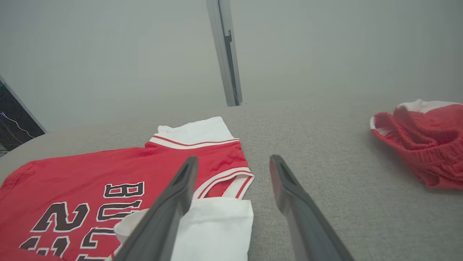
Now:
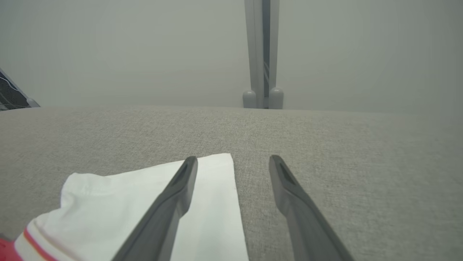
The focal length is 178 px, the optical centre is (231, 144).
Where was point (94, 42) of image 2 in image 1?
[101, 82]
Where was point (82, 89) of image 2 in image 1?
[83, 118]
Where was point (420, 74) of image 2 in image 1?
[312, 86]
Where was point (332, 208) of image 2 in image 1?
[243, 124]
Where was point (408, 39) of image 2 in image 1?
[300, 68]
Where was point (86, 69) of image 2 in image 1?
[91, 102]
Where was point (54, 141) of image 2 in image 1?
[107, 132]
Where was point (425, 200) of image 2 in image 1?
[273, 118]
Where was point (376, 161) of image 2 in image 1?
[261, 112]
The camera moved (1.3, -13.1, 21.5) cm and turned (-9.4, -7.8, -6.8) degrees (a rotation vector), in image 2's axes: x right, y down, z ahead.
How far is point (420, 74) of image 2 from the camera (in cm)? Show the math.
Match in image 1: (312, 86)
Lens distortion: too large to triangulate
Depth by eye ≈ 37.1 cm
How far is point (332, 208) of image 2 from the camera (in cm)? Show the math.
Match in image 1: (243, 124)
Lens distortion: small
Without the rotation = (243, 124) rotated by (9.4, 7.8, 6.8) degrees = (273, 96)
Disparity in y = 96 − 208 = -112 px
Pixels from centre = 96 − 144 = -48 px
Depth = (focal length × move down − pixels from centre × move ahead) / disparity = (178 × (-13.1) − (-48) × 21.5) / (-112) = (-2331.8 − (-1032)) / (-112) = -1299.8 / (-112) = 11.6 cm
